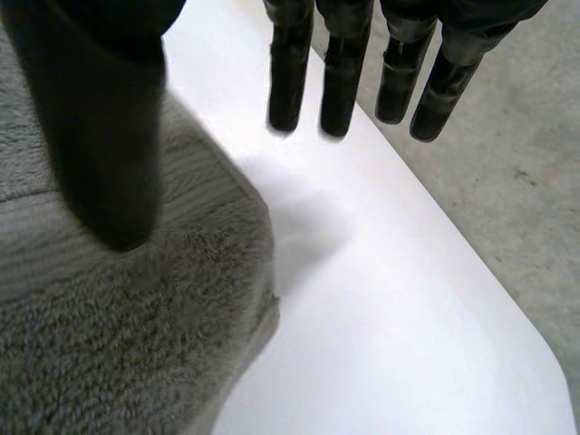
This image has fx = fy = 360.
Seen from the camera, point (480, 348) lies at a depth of 14.4 in.
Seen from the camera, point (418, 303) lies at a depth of 13.4 in.
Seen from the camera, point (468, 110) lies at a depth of 18.7 in.
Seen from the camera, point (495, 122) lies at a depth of 18.2 in.
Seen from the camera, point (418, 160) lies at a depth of 20.6 in.
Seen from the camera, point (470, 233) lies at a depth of 20.0 in.
